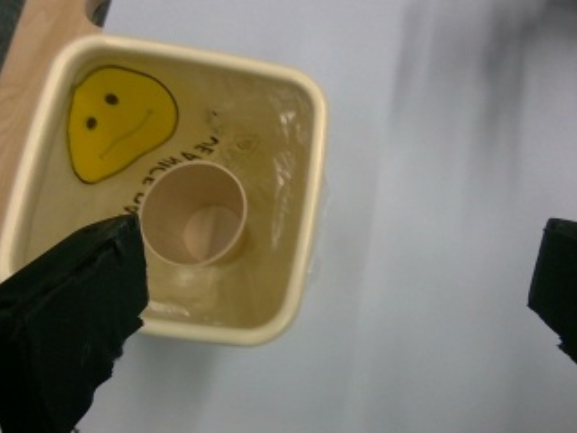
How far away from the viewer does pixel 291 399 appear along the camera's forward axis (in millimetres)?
327

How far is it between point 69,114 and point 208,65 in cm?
8.8

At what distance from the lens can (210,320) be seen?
21.1 cm

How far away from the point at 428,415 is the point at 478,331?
0.09m

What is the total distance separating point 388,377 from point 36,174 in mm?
298

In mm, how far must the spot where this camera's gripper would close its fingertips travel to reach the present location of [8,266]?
178

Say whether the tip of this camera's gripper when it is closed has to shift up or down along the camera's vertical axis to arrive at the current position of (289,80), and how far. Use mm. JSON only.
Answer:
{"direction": "up", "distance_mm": 85}

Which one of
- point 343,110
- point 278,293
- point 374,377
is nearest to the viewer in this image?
point 278,293

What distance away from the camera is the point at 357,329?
340mm

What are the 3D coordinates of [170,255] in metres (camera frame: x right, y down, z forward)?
(-0.091, 0.030, 0.306)

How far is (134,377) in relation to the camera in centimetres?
32.9

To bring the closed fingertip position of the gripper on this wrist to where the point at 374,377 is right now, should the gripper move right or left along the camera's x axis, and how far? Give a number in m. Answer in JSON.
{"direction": "right", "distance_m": 0.060}

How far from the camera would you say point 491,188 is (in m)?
0.37

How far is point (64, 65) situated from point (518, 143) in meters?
0.38

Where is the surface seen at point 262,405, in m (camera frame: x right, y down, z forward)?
(-0.022, 0.157, 0.326)

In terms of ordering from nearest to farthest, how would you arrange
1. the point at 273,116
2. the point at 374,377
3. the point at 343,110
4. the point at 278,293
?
the point at 278,293 < the point at 273,116 < the point at 374,377 < the point at 343,110

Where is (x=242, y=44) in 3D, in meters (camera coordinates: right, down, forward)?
(-0.046, -0.172, 0.392)

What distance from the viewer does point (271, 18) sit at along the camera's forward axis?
1.302ft

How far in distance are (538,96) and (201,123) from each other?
1.104ft

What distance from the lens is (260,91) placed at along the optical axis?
23.8cm

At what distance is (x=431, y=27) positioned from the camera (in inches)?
15.63

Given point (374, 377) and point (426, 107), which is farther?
point (426, 107)

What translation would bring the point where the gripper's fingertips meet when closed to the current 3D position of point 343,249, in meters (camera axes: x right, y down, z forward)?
(0.037, 0.023, 0.240)

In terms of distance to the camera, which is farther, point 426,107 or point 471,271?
point 426,107

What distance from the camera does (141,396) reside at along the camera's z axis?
1.069 ft

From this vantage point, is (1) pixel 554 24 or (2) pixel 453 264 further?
(1) pixel 554 24

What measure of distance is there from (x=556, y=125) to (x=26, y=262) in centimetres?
45.4
